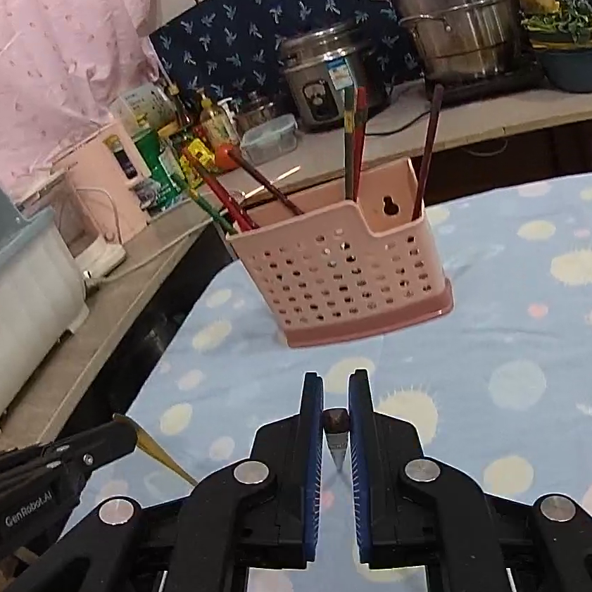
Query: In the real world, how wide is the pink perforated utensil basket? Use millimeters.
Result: 180
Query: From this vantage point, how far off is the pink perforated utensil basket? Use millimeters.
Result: 407
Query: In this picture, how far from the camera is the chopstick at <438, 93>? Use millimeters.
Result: 362
